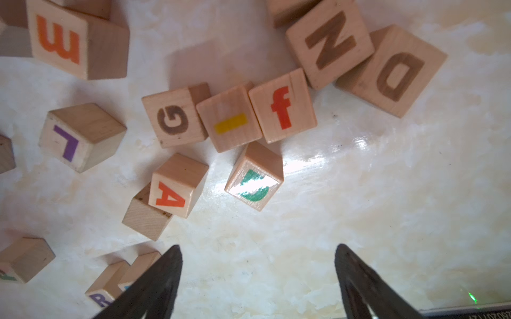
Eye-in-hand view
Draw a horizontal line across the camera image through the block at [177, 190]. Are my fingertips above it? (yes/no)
No

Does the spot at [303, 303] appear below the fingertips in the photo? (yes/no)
Yes

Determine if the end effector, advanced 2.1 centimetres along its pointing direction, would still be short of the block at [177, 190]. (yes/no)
Yes

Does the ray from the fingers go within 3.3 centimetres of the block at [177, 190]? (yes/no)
No

